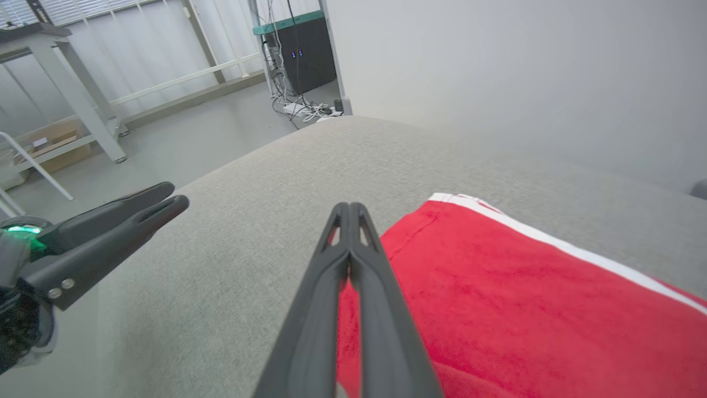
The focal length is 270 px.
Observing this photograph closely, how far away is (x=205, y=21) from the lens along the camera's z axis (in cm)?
213.5

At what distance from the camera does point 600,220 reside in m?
0.22

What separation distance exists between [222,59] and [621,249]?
8.723 ft

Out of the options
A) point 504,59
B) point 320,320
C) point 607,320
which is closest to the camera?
point 320,320

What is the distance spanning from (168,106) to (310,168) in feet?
8.20

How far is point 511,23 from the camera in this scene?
508 mm

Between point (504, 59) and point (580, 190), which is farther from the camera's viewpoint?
point (504, 59)

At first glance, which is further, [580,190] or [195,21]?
[195,21]

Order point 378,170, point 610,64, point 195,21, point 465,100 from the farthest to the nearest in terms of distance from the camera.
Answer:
point 195,21, point 465,100, point 610,64, point 378,170

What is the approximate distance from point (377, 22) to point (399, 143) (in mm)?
549

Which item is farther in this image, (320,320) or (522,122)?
(522,122)

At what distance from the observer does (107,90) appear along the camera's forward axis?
2104 mm

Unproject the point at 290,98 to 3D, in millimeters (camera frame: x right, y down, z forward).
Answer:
(-444, -708, 1971)

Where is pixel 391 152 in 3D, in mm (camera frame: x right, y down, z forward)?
(55, -59, 377)

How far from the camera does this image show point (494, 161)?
0.33 meters

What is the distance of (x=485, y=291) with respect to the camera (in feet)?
0.46

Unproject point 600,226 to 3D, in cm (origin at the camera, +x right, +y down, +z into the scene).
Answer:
(20.1, 2.6, 21.2)

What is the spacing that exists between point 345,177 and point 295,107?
165.4 cm

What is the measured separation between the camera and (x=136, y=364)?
19.6cm

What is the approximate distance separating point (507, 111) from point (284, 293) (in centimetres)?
61.1

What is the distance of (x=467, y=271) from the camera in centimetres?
15.2

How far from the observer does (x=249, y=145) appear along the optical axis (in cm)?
154.0

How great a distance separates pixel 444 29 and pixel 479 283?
658 mm
